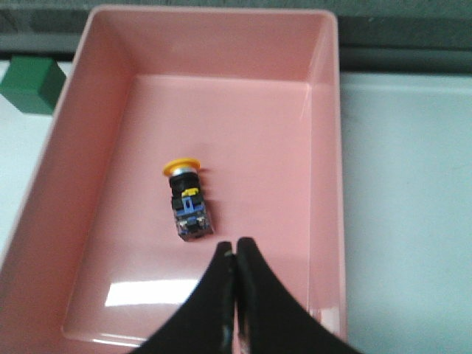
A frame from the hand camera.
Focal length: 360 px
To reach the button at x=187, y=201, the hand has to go left.
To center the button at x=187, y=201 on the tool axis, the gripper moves 4 cm to the left and 7 cm down.
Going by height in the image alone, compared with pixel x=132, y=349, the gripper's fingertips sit higher.
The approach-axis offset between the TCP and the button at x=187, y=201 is 20 cm.
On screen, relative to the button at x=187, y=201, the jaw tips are lower.
